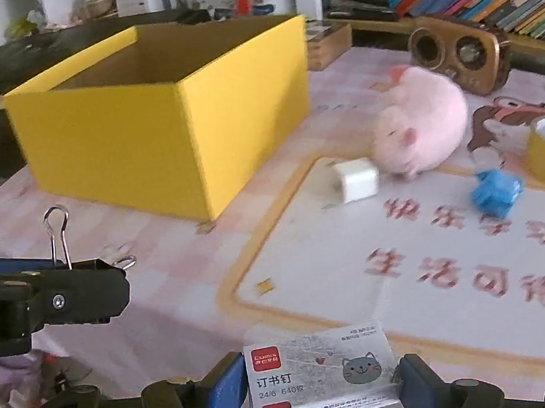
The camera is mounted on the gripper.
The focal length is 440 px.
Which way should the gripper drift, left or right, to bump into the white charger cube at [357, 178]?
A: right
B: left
A
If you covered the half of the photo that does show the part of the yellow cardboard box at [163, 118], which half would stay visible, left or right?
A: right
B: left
A
